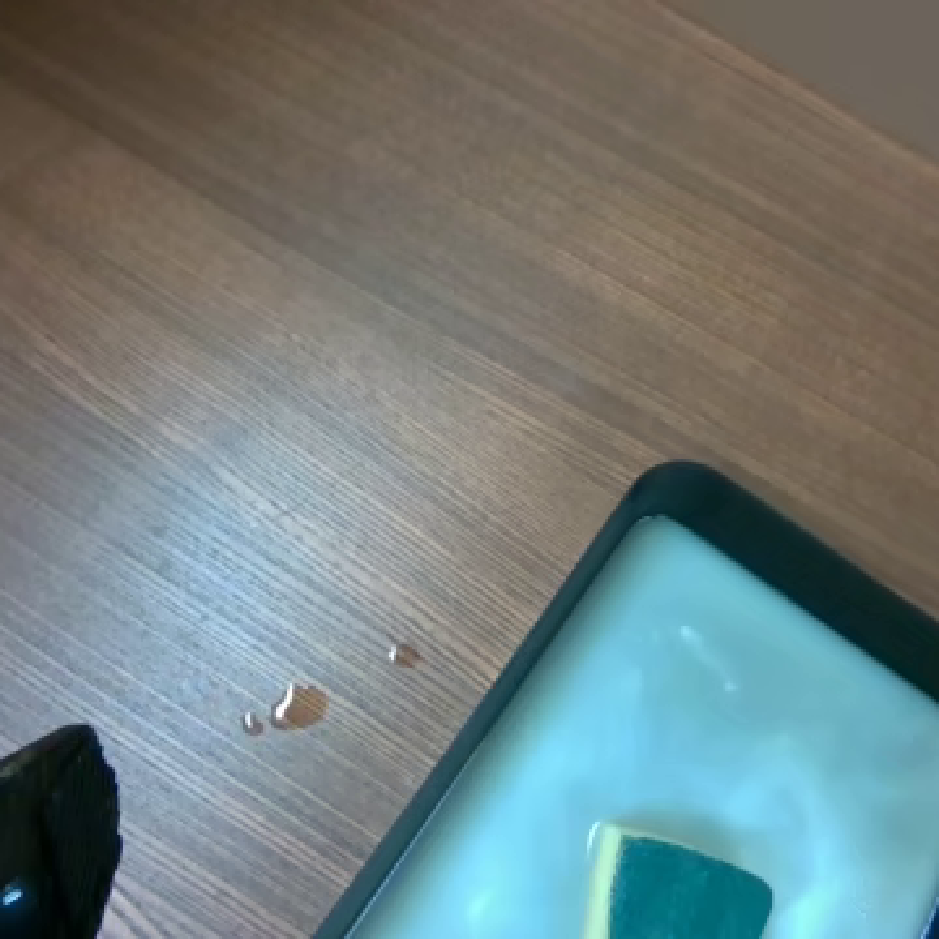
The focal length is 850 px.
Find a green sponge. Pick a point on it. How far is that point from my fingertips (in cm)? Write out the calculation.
Where the fingertips would meet: at (531, 771), depth: about 9.5 cm
Green sponge: at (669, 890), depth: about 26.9 cm
Forward = object depth - fingertip depth = 26.9 - 9.5 = 17.4 cm
Right of the fingertips: about 4.2 cm
Down from the fingertips: about 10.0 cm
Total distance = sqrt(forward^2 + right^2 + down^2) = sqrt(17.4^2 + 4.2^2 + 10.0^2) = 20.5 cm
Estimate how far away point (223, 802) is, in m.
0.288
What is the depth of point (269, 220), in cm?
39.0
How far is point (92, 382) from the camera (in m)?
0.344
